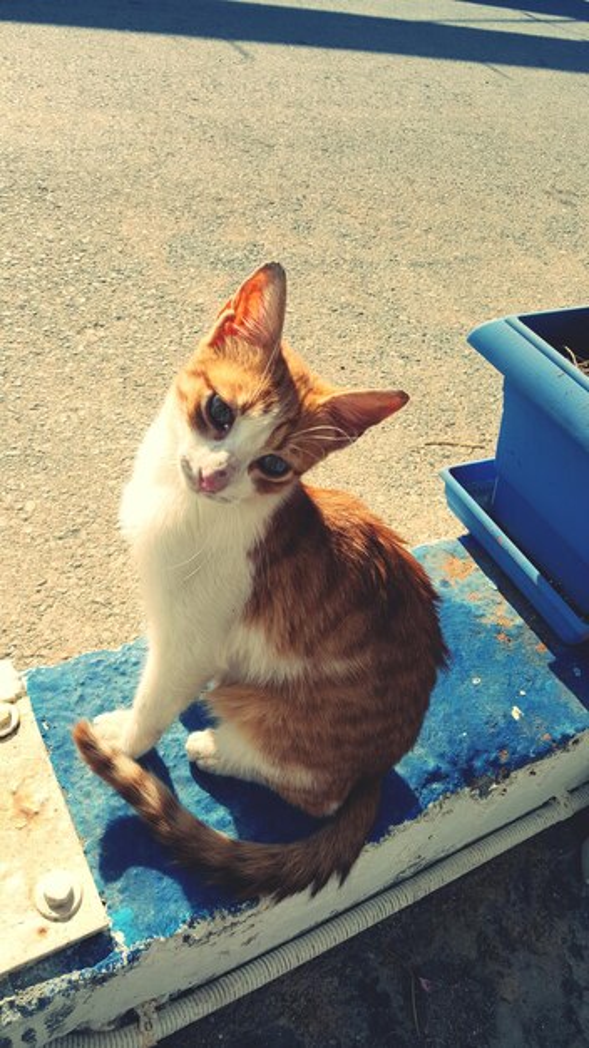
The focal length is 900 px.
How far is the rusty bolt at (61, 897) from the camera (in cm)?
48.6
